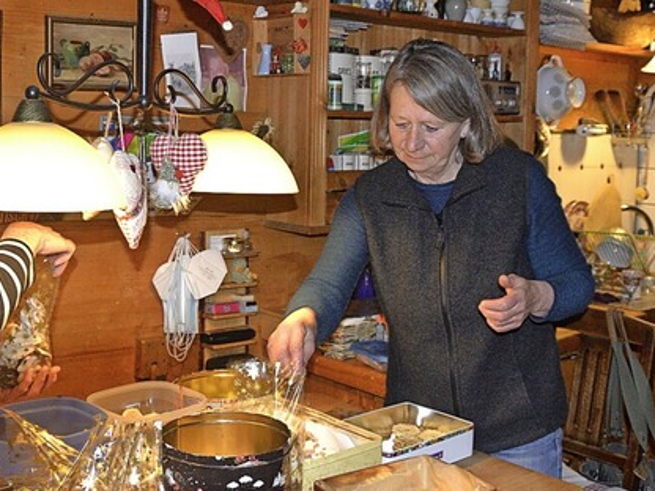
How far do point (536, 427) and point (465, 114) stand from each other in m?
0.65

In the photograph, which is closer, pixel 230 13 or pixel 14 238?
pixel 14 238

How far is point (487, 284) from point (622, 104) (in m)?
2.70

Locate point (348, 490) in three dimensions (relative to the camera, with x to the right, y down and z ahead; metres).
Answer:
(0.03, 0.34, 1.30)

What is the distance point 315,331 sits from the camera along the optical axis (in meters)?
1.87

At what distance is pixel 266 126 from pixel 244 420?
1641 millimetres

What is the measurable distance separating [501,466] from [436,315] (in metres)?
0.34

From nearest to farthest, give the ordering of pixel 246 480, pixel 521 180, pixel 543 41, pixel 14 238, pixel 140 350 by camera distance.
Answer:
pixel 246 480 → pixel 14 238 → pixel 521 180 → pixel 140 350 → pixel 543 41

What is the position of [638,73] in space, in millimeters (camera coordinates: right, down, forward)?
(1426, -793, 4407)

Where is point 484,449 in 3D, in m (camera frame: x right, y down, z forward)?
(0.31, 0.41, 1.89)

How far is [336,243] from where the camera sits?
80.7 inches

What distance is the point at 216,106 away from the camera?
1.70 m

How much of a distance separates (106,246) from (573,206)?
89.2 inches

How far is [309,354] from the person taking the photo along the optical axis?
1797 mm

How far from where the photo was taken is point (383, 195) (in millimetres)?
2008

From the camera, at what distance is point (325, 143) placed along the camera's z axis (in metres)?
2.74

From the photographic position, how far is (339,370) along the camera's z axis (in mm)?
2820

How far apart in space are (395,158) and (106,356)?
108 cm

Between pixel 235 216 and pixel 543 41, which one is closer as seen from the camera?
pixel 235 216

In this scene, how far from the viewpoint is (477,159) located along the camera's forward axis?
6.38ft

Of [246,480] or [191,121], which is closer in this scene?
[246,480]

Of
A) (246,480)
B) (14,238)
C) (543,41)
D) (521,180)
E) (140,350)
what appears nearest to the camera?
(246,480)

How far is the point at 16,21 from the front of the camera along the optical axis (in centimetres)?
233
